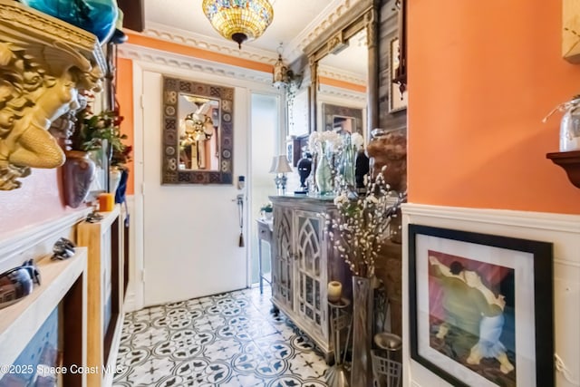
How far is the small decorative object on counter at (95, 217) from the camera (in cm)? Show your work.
Endpoints: (86, 217), (103, 217)
Physical size ≈ 6.4 cm
Apparent size = 103 − 86 = 17 px
Focal length ≈ 270 px
Depth = focal length × physical size ÷ apparent size = 270 × 6.4 ÷ 17 = 101.6 cm
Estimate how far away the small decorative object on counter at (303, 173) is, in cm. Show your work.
Endpoints: (306, 152), (303, 191)
Physical size ≈ 36.2 cm
Apparent size = √((306 − 303)² + (191 − 152)²) = 39 px
Depth = focal length × physical size ÷ apparent size = 270 × 36.2 ÷ 39 = 250.6 cm
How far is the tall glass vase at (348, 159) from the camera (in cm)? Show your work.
Endpoints: (350, 138), (348, 185)
Physical size ≈ 33.0 cm
Apparent size = √((350 − 348)² + (185 − 138)²) = 47 px
Depth = focal length × physical size ÷ apparent size = 270 × 33.0 ÷ 47 = 189.6 cm
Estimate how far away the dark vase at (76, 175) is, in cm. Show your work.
Endpoints: (80, 151), (73, 208)
Physical size ≈ 18.8 cm
Apparent size = √((80 − 73)² + (208 − 151)²) = 57 px
Depth = focal length × physical size ÷ apparent size = 270 × 18.8 ÷ 57 = 89.1 cm
